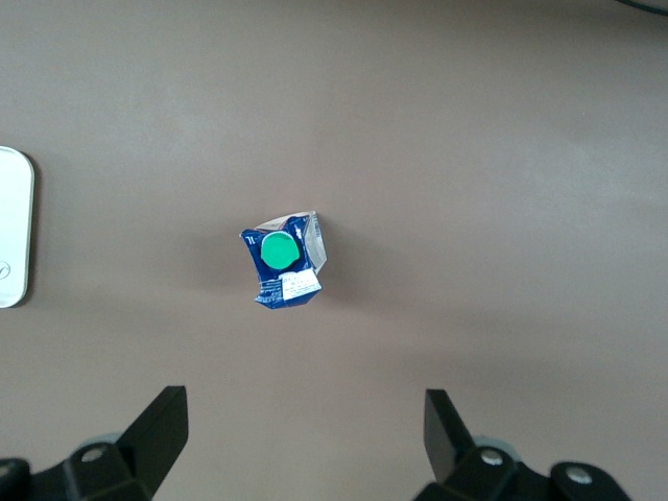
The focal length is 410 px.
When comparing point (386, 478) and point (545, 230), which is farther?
point (386, 478)

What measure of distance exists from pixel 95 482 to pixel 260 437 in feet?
1.794

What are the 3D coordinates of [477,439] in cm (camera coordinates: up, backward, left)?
(-27.8, -59.4, -20.8)

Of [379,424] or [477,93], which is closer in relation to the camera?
[477,93]

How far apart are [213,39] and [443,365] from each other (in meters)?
0.544

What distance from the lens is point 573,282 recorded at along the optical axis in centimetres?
56.4

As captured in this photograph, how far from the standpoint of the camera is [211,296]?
56.6cm

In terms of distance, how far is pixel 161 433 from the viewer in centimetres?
12.7

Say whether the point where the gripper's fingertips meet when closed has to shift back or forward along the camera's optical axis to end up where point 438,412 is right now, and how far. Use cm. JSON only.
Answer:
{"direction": "back", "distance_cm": 3.6}

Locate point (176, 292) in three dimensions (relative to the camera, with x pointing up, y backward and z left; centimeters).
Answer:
(-5.7, -56.6, 22.4)

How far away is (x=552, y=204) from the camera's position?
1.805ft

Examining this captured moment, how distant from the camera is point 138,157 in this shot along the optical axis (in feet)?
1.777

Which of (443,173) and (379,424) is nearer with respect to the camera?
(443,173)

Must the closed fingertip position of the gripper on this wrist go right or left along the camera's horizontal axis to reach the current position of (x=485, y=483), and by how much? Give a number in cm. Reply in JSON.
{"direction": "right", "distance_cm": 4.6}

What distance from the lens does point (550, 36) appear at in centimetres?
52.3

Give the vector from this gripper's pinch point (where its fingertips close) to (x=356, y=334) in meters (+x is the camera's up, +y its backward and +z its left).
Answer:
(-0.057, -0.409, -0.039)

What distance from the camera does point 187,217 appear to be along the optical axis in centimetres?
55.2

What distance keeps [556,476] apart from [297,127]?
0.503 metres

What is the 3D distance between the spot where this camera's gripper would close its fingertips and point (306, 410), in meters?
0.459

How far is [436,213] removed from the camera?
1.810 ft

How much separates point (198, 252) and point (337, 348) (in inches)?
9.31

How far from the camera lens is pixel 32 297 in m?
0.566

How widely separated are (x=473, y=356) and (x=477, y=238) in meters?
0.170

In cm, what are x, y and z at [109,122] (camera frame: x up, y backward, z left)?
(17.3, -53.6, 30.5)

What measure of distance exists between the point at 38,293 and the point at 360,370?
47.0cm
